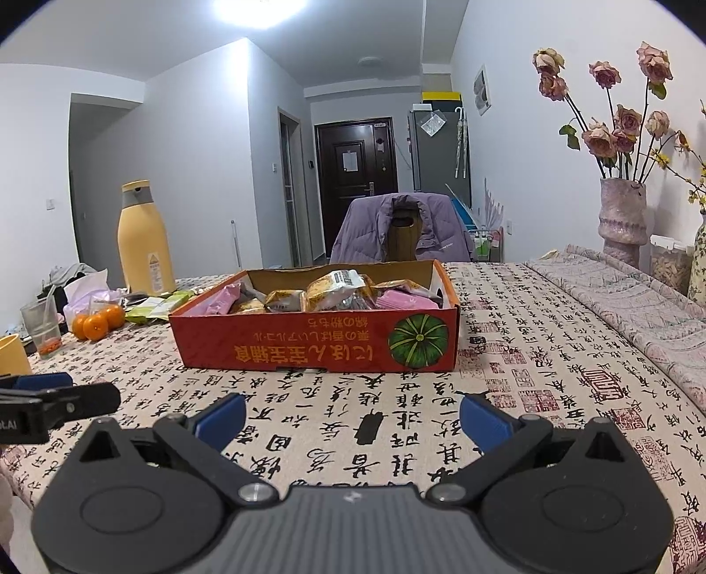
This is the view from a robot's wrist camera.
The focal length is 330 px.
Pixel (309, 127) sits 4.22 m from the camera.
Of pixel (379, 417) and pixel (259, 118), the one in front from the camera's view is pixel (379, 417).
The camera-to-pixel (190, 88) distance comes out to 2.37 m.
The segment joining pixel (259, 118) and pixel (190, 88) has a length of 0.84 m.
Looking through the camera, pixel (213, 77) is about 2.32 m away.
